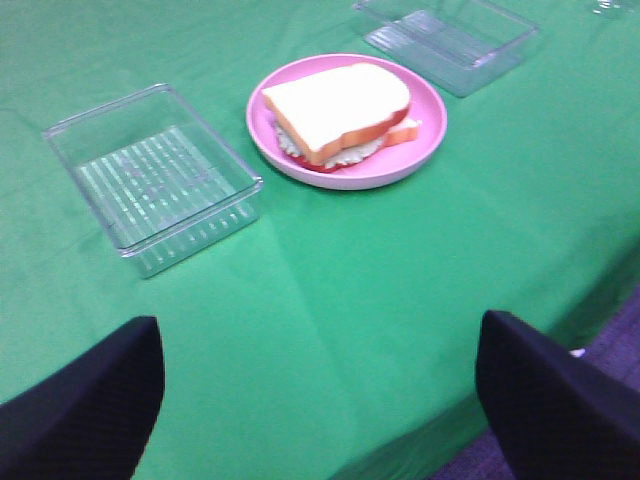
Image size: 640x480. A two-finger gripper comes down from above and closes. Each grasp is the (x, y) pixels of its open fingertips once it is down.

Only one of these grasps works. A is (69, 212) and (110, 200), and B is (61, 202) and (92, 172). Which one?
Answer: A

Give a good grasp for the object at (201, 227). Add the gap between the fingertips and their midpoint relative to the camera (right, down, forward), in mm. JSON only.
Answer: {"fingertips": [[191, 163], [234, 142]], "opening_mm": 51, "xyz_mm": [-107, -67, 505]}

